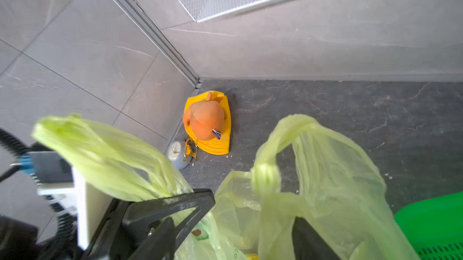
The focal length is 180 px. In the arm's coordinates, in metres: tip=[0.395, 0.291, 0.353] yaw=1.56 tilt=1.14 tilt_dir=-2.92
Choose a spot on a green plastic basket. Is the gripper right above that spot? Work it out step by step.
Green plastic basket: at (439, 231)
Spot straight below the gripper: (318, 250)
Offset right in the image: about 0.175 m
Offset up in the image: about 0.019 m
Image right, in the arm's axes = (cos(yaw), sin(yaw)) = (cos(1.56), sin(1.56)) = (0.011, 1.000)
Image up, in the arm's axes = (-sin(yaw), cos(yaw)) = (-1.000, 0.011)
Move = offset right * image right + offset up * image up = 0.175 * (0.011, 1.000) + 0.019 * (-1.000, 0.011) = (-0.017, 0.175) m
Goal = tip + move = (0.395, 0.291) + (-0.017, 0.175) = (0.378, 0.466) m
Distance to move = sqrt((-0.017)^2 + 0.175^2) = 0.176 m
Lined up (within 0.02 m)? 0.176 >= 0.02, so no
